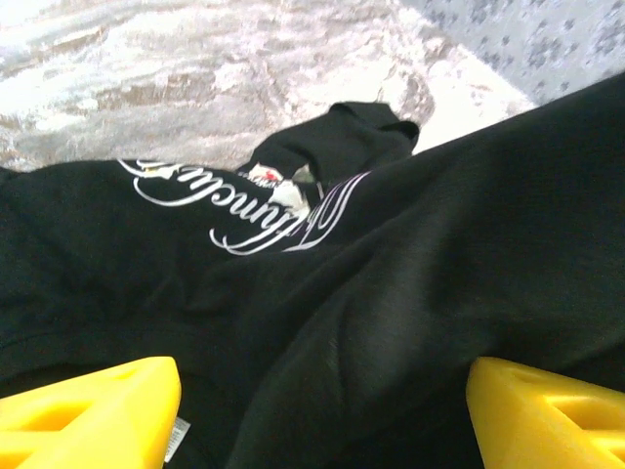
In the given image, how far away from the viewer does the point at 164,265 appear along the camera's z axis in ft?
0.845

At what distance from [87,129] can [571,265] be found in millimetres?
383

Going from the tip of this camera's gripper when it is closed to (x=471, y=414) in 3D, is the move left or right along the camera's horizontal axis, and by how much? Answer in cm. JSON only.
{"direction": "right", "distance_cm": 3.6}

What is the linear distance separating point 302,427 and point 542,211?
0.255ft

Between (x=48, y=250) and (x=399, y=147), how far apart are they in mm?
306

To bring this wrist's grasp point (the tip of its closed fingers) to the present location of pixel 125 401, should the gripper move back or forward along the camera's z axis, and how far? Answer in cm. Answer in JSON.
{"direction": "back", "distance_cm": 2.2}

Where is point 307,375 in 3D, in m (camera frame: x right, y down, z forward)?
(-0.003, 0.036, 0.098)

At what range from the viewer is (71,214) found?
25.3 centimetres

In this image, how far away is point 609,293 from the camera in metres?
0.073

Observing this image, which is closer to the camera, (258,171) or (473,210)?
(473,210)

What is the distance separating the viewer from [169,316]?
0.251 meters

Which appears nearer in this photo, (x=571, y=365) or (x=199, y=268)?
(x=571, y=365)

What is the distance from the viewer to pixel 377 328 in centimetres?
9.1

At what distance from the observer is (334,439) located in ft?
0.312

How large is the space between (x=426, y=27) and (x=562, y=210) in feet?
1.957

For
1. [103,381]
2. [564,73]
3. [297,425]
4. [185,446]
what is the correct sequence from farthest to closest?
[564,73] > [185,446] > [297,425] > [103,381]

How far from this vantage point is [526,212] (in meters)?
0.085

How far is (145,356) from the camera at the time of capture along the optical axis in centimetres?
23.7

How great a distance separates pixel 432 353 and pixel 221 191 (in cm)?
21.7

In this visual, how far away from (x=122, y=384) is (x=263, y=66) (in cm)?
42.9

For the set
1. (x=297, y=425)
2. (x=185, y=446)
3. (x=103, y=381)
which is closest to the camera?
(x=103, y=381)

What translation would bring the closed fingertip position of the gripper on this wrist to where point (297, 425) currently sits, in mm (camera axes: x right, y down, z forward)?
(-7, 15, 6)

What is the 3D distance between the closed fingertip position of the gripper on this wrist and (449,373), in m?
0.030

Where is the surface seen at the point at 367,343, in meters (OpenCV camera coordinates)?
(0.012, 0.025, 0.090)

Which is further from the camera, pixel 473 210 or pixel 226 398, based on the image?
pixel 226 398

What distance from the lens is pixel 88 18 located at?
40.2 centimetres

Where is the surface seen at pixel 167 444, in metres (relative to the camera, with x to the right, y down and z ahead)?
(-0.036, 0.050, 0.090)
